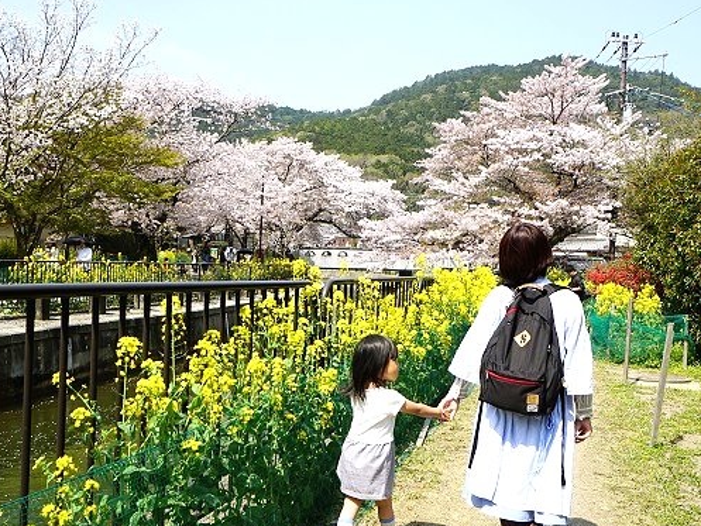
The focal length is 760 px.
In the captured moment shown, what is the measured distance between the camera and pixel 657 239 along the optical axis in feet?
44.5

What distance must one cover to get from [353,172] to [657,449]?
31672 mm

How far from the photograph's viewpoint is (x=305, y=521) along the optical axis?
4092 mm

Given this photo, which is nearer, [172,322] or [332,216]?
[172,322]

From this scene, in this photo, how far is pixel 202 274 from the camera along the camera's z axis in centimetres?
2313

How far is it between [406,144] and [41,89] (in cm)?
5569

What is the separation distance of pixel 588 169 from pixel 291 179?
1711cm

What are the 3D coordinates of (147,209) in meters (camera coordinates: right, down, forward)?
(-8.28, -2.18, 30.92)

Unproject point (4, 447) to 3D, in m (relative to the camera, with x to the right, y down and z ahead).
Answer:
(-3.93, 2.10, 8.49)

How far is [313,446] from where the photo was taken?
4117 millimetres

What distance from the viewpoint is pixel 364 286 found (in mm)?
6561

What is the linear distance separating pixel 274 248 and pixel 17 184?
19977 millimetres

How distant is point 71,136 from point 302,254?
2394 cm

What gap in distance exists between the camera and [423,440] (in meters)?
6.20

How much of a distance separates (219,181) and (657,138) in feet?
59.0

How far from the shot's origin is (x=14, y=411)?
1059 cm

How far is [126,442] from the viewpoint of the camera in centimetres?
276

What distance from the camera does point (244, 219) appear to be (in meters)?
35.1

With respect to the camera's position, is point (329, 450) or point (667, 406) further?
point (667, 406)

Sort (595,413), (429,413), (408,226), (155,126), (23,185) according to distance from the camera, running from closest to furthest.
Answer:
(429,413)
(595,413)
(23,185)
(408,226)
(155,126)

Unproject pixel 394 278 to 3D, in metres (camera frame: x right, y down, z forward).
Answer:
(0.46, 0.17, 8.14)

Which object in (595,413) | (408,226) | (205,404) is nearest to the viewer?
(205,404)

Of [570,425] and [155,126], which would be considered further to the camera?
[155,126]
